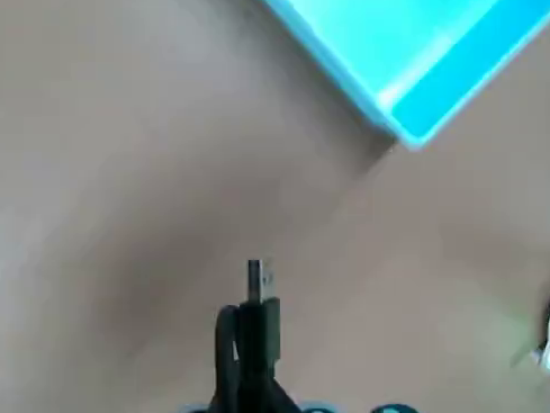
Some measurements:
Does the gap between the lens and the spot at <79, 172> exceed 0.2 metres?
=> yes
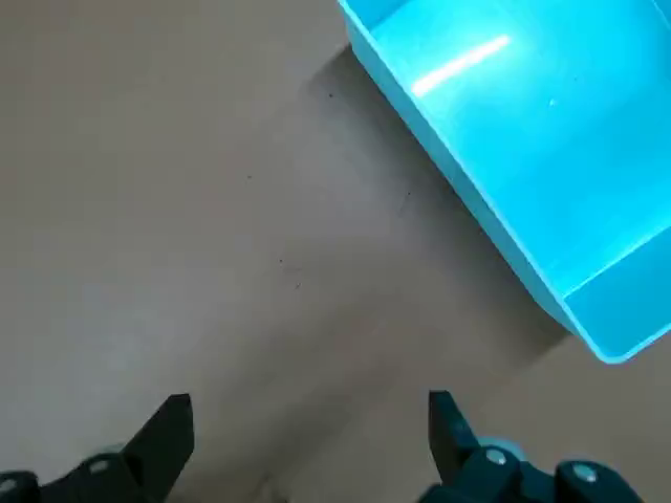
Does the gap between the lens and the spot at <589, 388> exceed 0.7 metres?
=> no
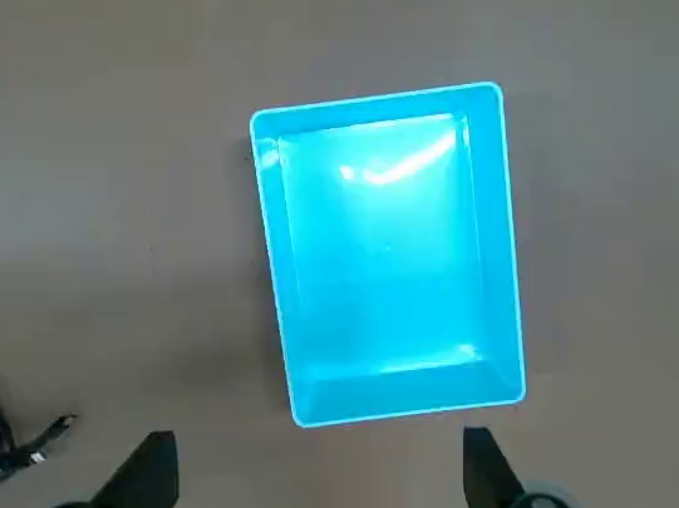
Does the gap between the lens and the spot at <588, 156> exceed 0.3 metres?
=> yes
